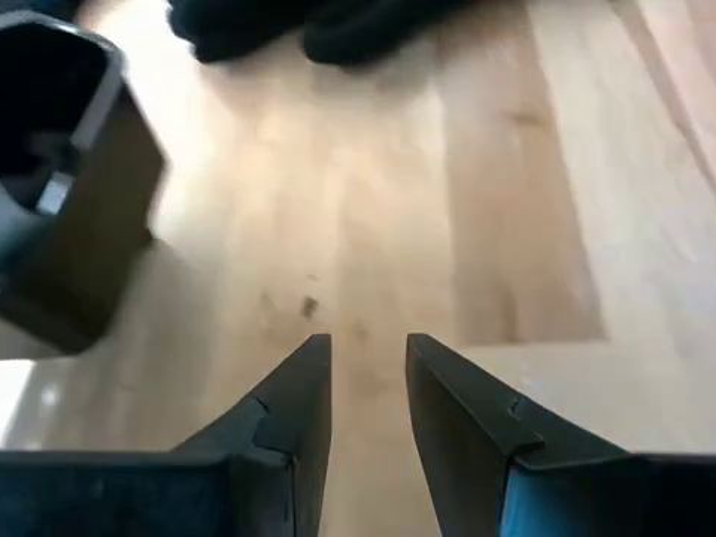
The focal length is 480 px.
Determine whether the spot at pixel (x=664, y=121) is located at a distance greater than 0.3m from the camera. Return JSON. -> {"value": false}
